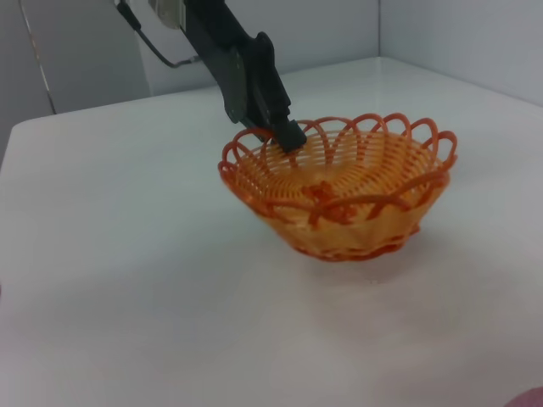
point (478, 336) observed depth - 275 millimeters
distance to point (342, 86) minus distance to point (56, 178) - 204 millimeters
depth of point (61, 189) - 502 millimeters
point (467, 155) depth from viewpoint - 480 millimeters
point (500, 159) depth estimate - 465 millimeters
